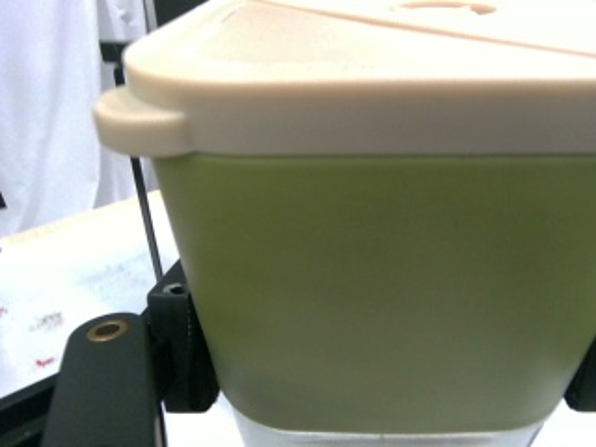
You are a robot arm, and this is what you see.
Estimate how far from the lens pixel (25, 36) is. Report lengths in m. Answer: About 1.468 metres.
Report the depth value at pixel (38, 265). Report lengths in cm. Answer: About 45.1 centimetres.
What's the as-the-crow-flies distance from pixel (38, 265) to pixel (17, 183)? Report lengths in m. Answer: About 1.337 metres.
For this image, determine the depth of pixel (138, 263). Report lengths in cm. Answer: About 44.5 centimetres.
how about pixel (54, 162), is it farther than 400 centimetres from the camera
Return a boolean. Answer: False
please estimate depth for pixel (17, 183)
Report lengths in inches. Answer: About 61.2 inches.
